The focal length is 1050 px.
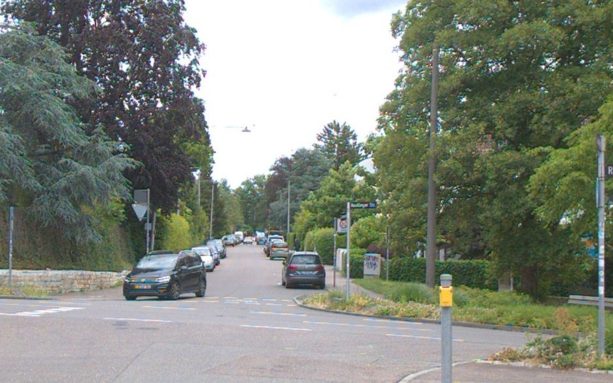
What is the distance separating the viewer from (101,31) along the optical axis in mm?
58568

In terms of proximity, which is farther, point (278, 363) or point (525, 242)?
point (525, 242)

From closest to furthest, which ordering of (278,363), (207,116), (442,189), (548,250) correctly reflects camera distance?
(278,363)
(548,250)
(442,189)
(207,116)

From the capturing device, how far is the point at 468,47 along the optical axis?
40776 millimetres

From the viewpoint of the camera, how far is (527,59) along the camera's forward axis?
39952 mm

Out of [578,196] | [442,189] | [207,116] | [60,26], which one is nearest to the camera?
[578,196]

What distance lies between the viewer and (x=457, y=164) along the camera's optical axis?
3865 centimetres

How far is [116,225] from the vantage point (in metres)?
49.9

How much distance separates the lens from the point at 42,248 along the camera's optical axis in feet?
133

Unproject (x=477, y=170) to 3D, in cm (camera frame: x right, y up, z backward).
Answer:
(631, 71, -3965)

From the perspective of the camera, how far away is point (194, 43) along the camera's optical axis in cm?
5738

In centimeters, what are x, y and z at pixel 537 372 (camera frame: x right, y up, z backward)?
(310, -232, -1428)

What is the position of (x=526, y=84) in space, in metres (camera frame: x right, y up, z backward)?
(8.12, 3.77, -39.77)

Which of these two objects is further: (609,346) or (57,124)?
(57,124)

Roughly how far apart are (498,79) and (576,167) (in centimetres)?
1314

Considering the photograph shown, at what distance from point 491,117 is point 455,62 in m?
2.48

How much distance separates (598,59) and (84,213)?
2036cm

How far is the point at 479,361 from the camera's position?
15.4 meters

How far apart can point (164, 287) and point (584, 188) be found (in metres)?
14.0

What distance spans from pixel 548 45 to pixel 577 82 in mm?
2806

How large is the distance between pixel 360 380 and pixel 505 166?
87.1 feet

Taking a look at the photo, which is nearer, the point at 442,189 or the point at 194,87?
the point at 442,189

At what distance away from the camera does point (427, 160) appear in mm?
39745
